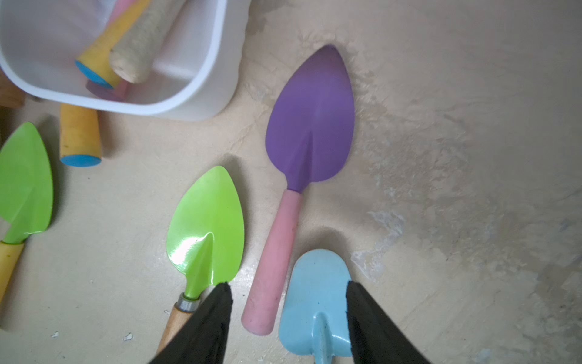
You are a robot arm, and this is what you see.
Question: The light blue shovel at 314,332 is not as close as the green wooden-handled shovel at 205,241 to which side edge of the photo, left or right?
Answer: Left.

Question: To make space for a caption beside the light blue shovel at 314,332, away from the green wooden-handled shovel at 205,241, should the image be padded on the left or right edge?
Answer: Right.

